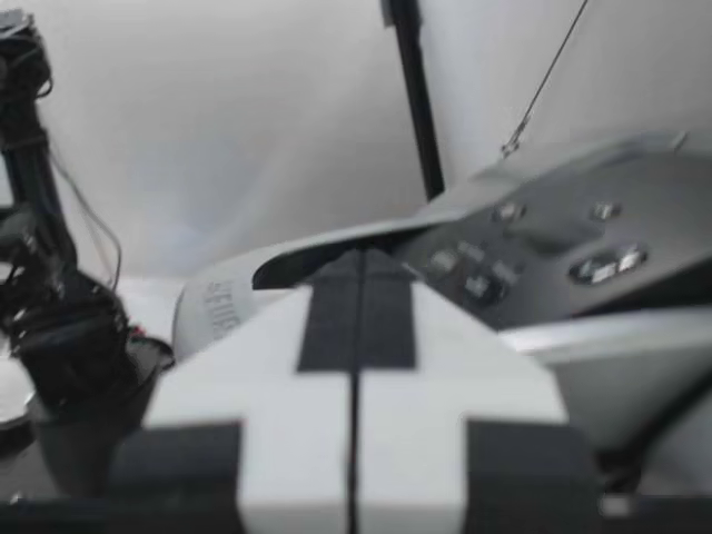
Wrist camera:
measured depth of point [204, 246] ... 91.6 cm.
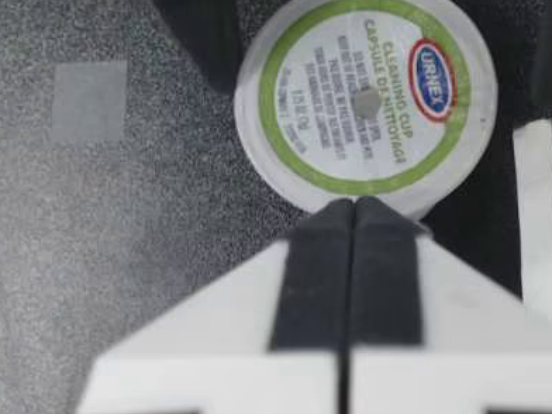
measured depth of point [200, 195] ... 21.8 cm.
